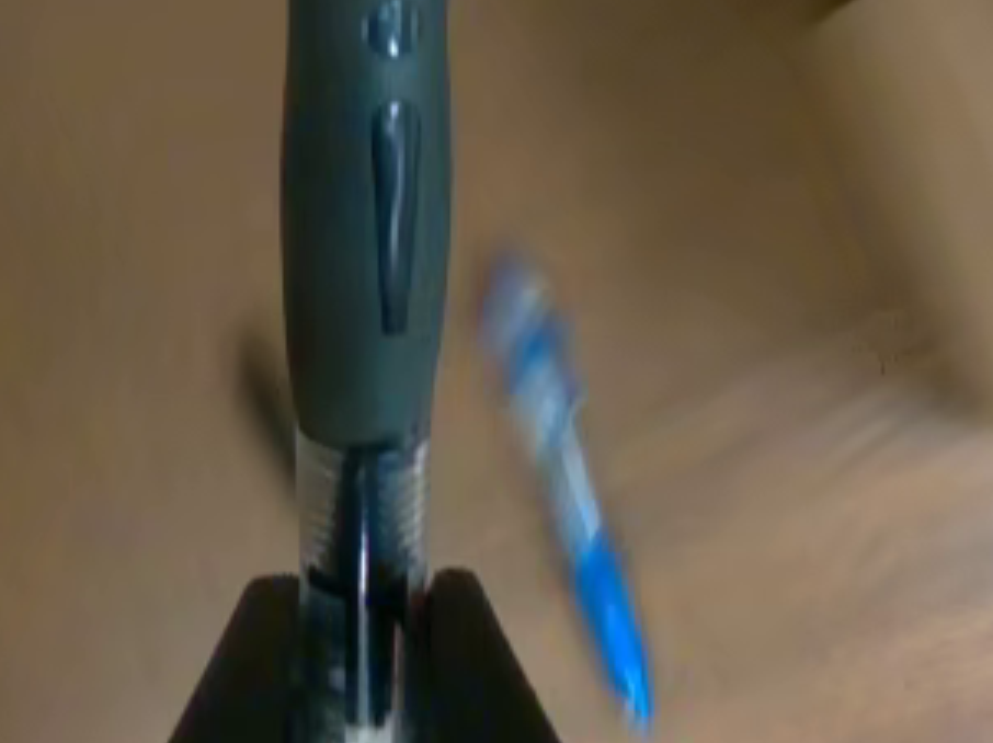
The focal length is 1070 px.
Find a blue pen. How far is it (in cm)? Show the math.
Location: (521, 330)
Edge pixels: (498, 266), (650, 691)
Apparent size = √((650 - 498)² + (691 - 266)²) = 451 px
True size ≈ 13.7 cm
Depth = focal length · true size / apparent size = 1070 · 13.7 / 451 = 32.5 cm
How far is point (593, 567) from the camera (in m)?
0.32
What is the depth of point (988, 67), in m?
0.26
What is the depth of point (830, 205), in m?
0.30
